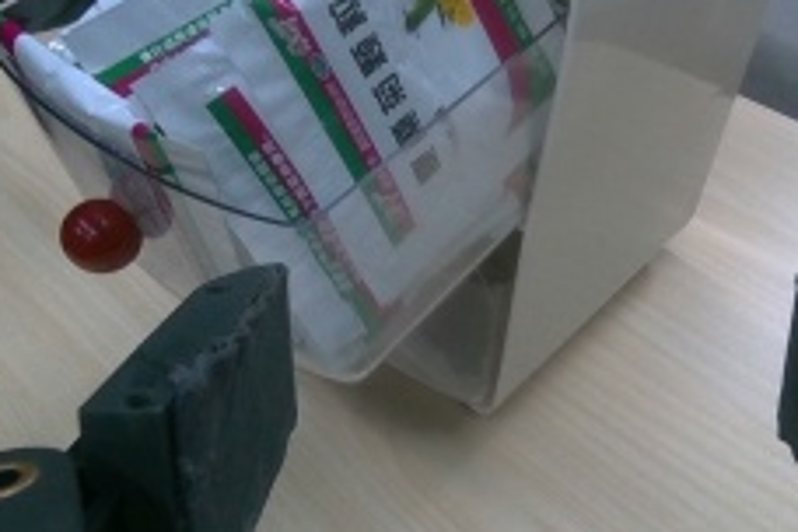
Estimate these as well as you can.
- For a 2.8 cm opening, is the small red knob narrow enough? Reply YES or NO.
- YES.
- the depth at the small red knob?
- ~16.9 cm.
